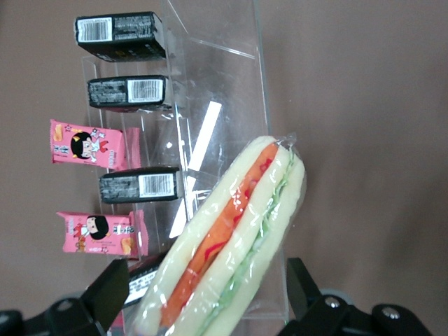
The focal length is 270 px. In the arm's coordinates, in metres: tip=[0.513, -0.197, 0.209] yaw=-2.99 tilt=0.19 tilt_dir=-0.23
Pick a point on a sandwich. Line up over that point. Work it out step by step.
Sandwich: at (238, 231)
Going straight down, the gripper lands at: (210, 261)
Error right in the picture: about 0.016 m
Error up in the picture: about 0.016 m
Picture right, in the arm's axes = (cos(yaw), sin(yaw)) = (cos(-2.99), sin(-2.99)) = (-0.989, -0.151)
Picture up, in the arm's axes = (-sin(yaw), cos(yaw)) = (0.151, -0.989)
Move = error right * picture right + error up * picture up = 0.016 * (-0.989, -0.151) + 0.016 * (0.151, -0.989) = (-0.013, -0.018) m
Goal = tip + move = (0.513, -0.197) + (-0.013, -0.018) = (0.500, -0.215) m
Length of the move = sqrt((-0.013)^2 + (-0.018)^2) = 0.022 m
Already lined up (within 0.02 m)? 0.022 >= 0.02, so no
